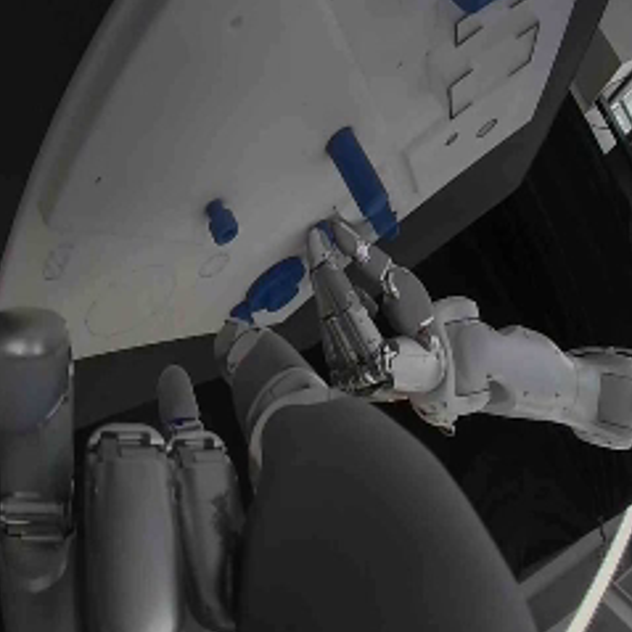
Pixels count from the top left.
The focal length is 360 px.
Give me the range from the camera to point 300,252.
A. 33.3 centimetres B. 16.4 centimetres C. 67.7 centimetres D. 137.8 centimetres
A. 33.3 centimetres
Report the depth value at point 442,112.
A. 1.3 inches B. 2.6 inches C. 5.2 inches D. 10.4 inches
D. 10.4 inches
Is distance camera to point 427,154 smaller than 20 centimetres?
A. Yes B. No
B. No
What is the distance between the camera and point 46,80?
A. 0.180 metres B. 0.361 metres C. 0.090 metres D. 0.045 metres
C. 0.090 metres
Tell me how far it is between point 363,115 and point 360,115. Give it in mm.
2 millimetres
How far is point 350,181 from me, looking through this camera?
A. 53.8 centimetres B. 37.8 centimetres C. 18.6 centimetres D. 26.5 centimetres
C. 18.6 centimetres
